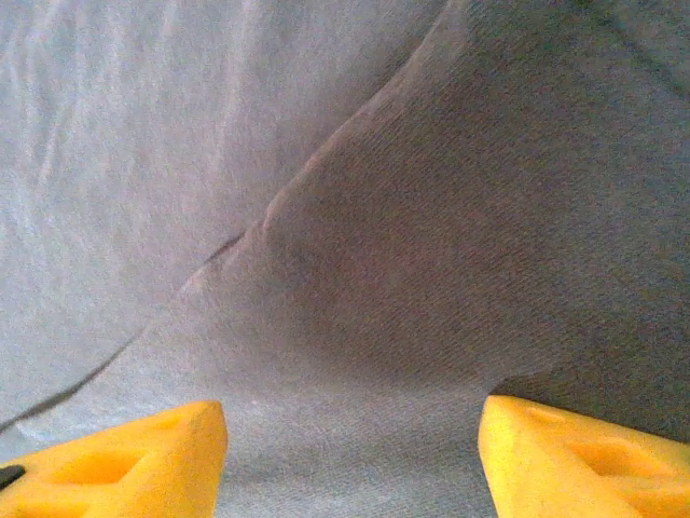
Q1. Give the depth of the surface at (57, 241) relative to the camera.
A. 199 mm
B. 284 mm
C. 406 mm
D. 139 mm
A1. A.

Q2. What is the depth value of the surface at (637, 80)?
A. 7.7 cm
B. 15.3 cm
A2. A.

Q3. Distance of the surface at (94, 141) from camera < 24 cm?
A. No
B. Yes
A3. B.

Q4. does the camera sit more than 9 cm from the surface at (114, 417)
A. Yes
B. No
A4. A.

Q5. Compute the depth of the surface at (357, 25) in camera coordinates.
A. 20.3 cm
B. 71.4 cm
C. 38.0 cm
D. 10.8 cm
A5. D.

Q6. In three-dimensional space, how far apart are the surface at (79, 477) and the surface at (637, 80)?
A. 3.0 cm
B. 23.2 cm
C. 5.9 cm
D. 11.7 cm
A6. D.

